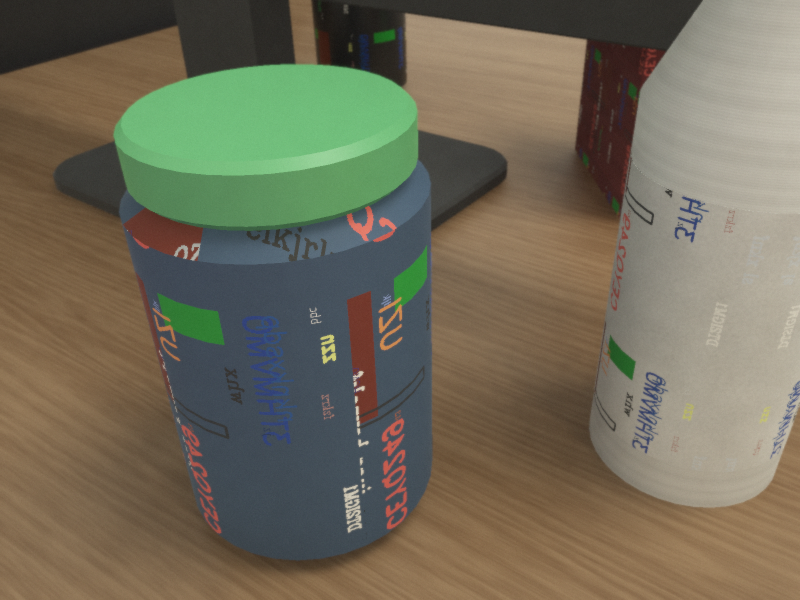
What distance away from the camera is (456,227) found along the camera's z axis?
1.206ft

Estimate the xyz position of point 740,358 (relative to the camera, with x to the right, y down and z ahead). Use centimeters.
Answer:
(8.6, 1.5, 18.8)

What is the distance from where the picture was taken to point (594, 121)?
1.316ft

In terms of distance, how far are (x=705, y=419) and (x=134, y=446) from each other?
17.8 cm

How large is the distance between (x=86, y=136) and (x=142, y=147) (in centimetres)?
38.0

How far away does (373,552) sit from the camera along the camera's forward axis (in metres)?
0.209

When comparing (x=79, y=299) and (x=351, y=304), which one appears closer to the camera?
(x=351, y=304)

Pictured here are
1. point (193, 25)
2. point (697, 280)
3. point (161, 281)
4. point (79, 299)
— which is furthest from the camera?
point (193, 25)

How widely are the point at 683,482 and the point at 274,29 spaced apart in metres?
0.265

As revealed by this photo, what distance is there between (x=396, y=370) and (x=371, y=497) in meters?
0.039

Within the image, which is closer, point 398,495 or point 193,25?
point 398,495

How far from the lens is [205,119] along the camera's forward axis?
0.529 ft

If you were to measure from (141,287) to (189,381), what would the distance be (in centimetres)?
2.4

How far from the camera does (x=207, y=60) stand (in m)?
0.367

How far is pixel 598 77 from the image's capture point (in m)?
0.390

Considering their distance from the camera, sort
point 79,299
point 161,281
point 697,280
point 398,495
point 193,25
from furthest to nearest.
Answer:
1. point 193,25
2. point 79,299
3. point 398,495
4. point 697,280
5. point 161,281

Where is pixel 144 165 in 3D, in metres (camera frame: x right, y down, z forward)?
(-0.051, -0.027, 0.147)

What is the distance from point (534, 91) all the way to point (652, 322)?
0.378 metres

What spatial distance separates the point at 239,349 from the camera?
6.33 inches

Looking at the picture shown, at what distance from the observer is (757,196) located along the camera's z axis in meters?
0.164

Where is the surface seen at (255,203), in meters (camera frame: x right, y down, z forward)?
(-0.028, -0.019, 0.144)

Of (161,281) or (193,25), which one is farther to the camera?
(193,25)

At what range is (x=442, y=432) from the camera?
0.813ft
